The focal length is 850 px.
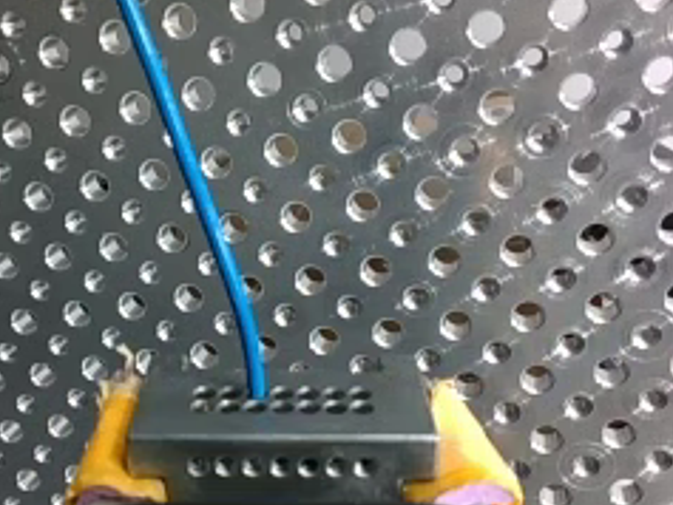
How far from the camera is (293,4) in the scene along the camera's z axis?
23.2 cm

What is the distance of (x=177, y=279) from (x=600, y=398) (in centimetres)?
13.1

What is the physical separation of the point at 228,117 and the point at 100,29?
0.144ft

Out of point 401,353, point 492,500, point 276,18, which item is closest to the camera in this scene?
point 492,500

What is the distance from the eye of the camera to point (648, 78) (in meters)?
0.225

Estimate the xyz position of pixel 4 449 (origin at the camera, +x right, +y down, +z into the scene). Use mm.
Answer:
(-119, 71, 296)

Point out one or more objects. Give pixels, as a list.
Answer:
- connector [282, 426]
- blue cable [188, 148]

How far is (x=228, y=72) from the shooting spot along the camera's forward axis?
9.47 inches

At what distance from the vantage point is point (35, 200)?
264 mm

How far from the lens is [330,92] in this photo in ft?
0.780

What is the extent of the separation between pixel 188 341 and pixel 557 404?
0.374ft

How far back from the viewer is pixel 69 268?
0.881ft

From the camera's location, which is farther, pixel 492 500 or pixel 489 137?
pixel 489 137

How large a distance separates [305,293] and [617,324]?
0.291 feet

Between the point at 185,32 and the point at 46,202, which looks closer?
the point at 185,32

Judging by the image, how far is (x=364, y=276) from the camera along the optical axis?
0.254 metres

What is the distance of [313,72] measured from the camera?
23.7cm

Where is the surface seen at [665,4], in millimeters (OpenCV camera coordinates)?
(79, -60, 219)
